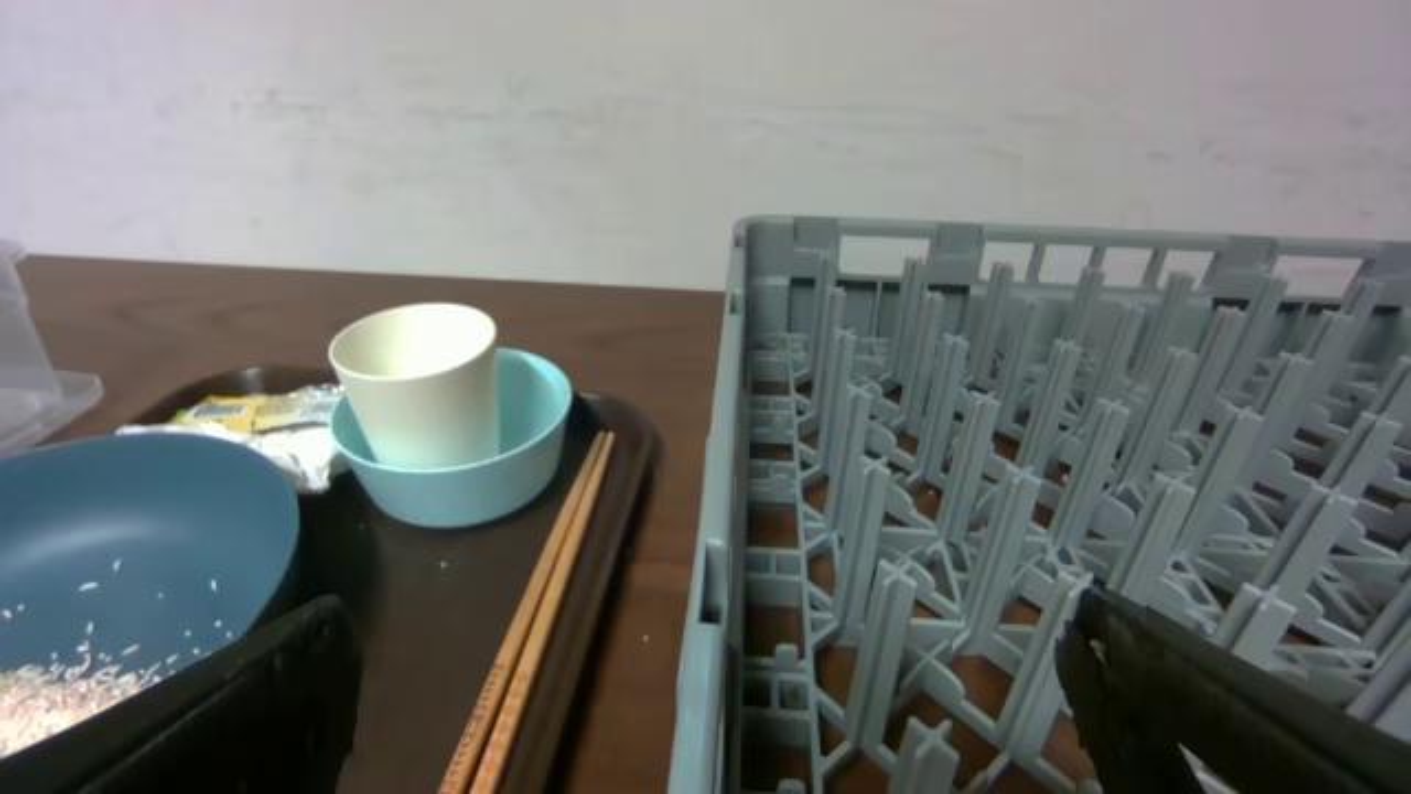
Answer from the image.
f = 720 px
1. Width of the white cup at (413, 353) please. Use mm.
about 66mm
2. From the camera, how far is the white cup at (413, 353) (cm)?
about 36.0cm
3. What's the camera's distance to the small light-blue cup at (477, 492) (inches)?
about 13.3in
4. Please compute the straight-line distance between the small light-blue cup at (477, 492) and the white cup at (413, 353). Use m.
about 0.081m
